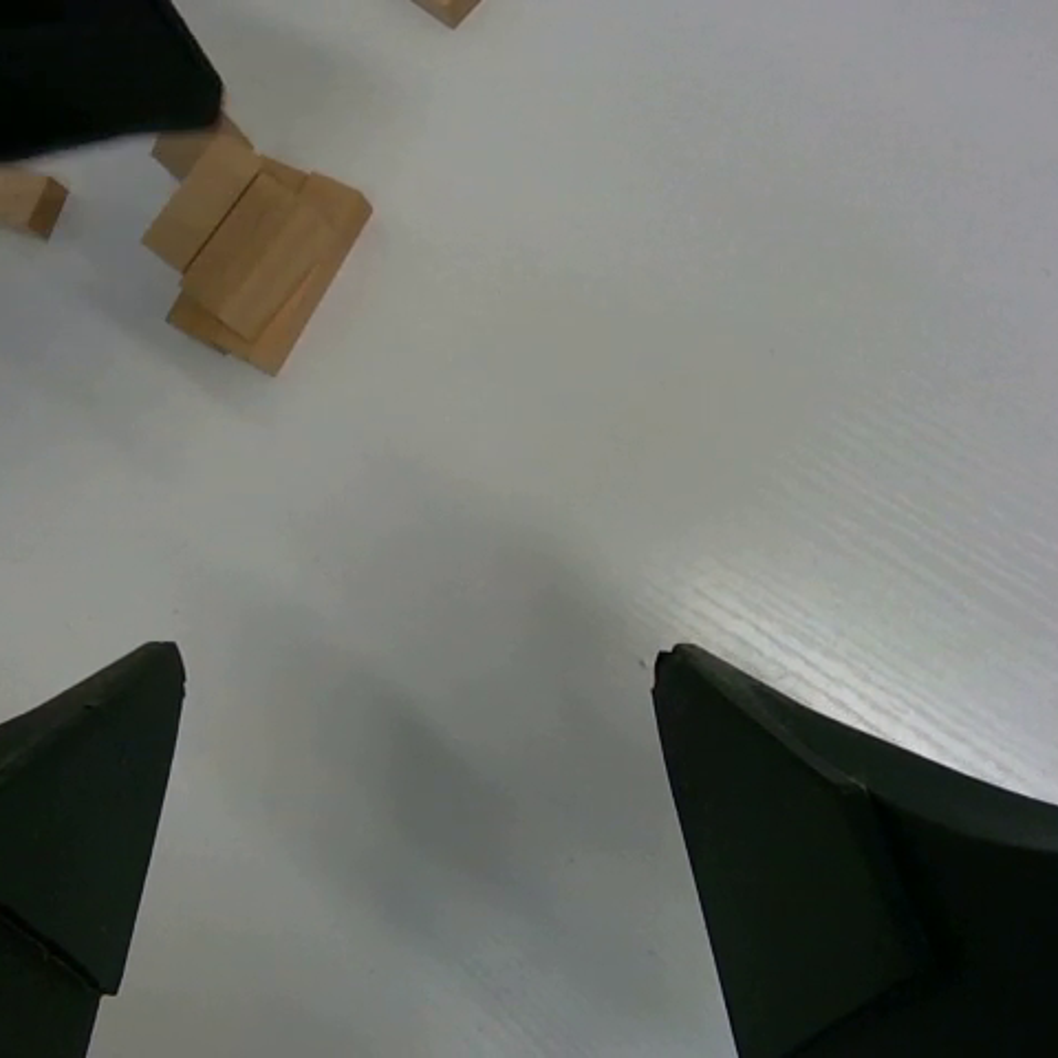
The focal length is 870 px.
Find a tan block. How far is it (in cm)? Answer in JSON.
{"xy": [179, 153], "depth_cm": 32.9}
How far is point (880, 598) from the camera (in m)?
0.25
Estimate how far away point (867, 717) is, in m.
0.25
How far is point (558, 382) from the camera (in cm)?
29.4
